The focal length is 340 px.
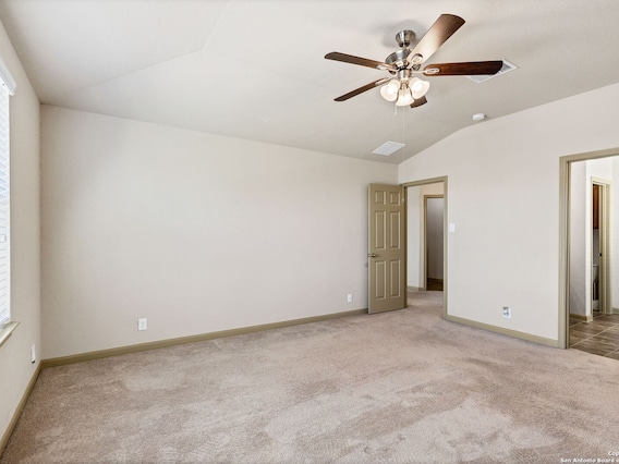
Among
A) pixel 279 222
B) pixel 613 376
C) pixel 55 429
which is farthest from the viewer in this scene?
pixel 279 222

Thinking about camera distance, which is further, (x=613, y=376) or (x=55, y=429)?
(x=613, y=376)

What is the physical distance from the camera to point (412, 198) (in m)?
7.49

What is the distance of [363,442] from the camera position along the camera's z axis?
6.92 feet

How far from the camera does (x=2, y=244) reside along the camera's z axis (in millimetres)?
2111

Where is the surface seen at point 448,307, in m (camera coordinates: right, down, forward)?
(2.02, 1.10, 4.97)

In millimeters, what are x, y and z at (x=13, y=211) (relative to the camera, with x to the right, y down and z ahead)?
(-2023, -138, 2289)

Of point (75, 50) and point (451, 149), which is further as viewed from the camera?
point (451, 149)

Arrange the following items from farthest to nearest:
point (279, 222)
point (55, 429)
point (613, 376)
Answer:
point (279, 222), point (613, 376), point (55, 429)

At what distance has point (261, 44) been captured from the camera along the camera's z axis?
102 inches

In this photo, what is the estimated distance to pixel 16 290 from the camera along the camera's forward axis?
236 centimetres

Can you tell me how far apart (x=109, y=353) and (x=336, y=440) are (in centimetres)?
258

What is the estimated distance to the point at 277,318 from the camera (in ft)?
15.0

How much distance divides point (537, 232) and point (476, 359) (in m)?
1.72

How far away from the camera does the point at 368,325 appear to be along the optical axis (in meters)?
4.75

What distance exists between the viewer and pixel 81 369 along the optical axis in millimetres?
3124

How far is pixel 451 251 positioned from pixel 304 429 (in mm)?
3576

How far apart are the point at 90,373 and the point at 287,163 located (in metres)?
3.21

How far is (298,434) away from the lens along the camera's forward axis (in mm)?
2200

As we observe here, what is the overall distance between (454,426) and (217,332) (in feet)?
9.04

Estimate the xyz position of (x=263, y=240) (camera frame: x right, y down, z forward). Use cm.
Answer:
(-61, 11, 445)

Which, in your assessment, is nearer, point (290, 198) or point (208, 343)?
point (208, 343)

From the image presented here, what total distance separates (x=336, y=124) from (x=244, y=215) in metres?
1.60
